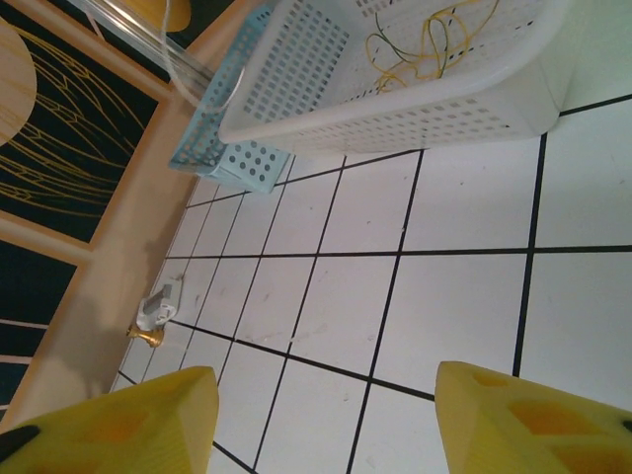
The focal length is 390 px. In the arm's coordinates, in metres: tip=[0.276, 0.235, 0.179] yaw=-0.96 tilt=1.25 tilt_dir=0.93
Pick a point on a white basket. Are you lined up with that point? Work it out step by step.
White basket: pixel (306, 98)
Spot straight below the gripper: (564, 462)
Error right in the picture ≈ -0.127 m
Error up in the picture ≈ 0.397 m
Picture right, in the arm's axes = (cos(yaw), sin(yaw)) = (cos(-0.96), sin(-0.96)) = (0.574, -0.819)
Picture up, in the arm's axes = (-sin(yaw), cos(yaw)) = (0.819, 0.574)
Move = error right * picture right + error up * picture up = -0.127 * (0.574, -0.819) + 0.397 * (0.819, 0.574) = (0.252, 0.332) m
Target = tip + move = (0.276, 0.235) + (0.252, 0.332) = (0.528, 0.567) m
Length of the move = sqrt(0.252^2 + 0.332^2) = 0.417 m
Lined up (within 0.02 m)? 0.417 >= 0.02, so no
